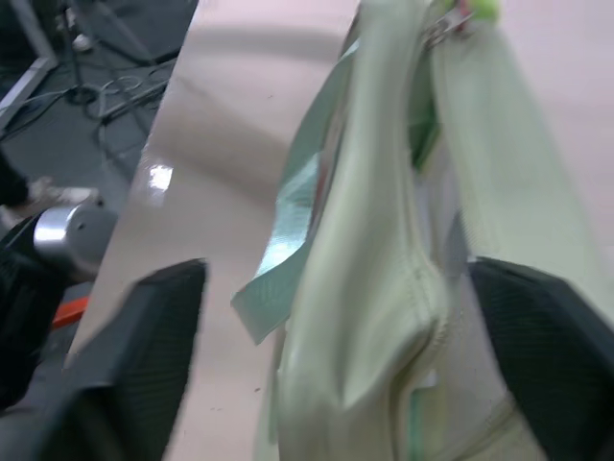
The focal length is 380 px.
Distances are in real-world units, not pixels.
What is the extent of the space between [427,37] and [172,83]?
31.8 cm

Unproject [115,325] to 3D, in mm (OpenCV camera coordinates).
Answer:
(-32, 17, 65)

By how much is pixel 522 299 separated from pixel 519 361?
0.013 metres

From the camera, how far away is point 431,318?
3.53 inches

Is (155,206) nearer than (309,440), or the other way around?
(309,440)

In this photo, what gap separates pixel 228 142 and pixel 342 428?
11.98 inches

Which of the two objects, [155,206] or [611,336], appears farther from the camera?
[155,206]

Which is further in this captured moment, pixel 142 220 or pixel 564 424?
pixel 142 220

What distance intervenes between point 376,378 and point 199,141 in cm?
30.5

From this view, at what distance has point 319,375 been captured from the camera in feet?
0.251

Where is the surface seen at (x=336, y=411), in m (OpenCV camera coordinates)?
(0.007, 0.037, 0.076)

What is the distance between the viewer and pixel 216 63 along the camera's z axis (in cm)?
42.3

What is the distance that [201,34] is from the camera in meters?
0.459

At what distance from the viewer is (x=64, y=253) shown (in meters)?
0.409

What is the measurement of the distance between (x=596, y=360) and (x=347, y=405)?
4.5cm

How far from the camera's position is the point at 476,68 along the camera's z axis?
0.155 meters

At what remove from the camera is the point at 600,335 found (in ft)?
0.206

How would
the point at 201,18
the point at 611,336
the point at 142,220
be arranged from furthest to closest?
the point at 201,18
the point at 142,220
the point at 611,336

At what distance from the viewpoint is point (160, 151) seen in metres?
0.335

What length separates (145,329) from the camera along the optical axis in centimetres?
6.5

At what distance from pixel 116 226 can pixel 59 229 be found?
179 mm

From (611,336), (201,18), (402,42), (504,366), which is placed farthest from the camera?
(201,18)

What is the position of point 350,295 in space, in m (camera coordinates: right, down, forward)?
(0.011, 0.015, 0.087)
